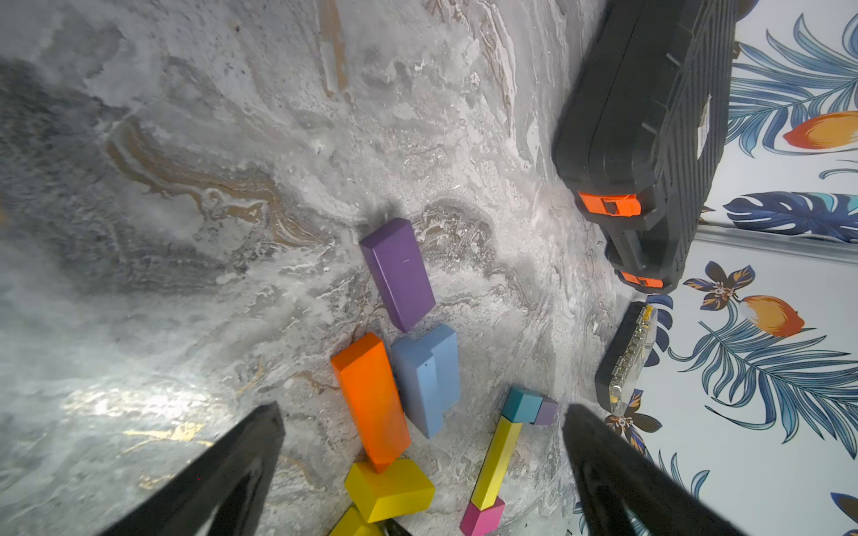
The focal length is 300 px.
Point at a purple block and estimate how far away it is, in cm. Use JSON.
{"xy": [391, 252], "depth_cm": 16.5}
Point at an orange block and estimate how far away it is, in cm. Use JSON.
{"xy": [362, 365], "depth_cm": 16.8}
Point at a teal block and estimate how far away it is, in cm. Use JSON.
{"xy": [523, 404], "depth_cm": 32.3}
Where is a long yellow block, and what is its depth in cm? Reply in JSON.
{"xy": [505, 440], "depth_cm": 31.6}
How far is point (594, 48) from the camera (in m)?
0.283
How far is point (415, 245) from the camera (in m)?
0.176
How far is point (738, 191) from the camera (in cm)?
60.2
